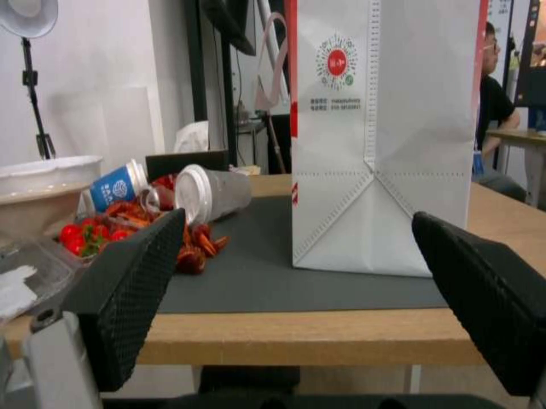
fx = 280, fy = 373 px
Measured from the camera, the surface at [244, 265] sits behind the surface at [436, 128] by 0.086 metres.
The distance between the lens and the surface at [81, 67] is 0.858 metres.
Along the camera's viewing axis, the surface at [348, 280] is 0.318 metres out.
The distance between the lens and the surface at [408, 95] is 0.289 metres.
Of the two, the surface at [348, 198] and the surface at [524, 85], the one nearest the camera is the surface at [348, 198].
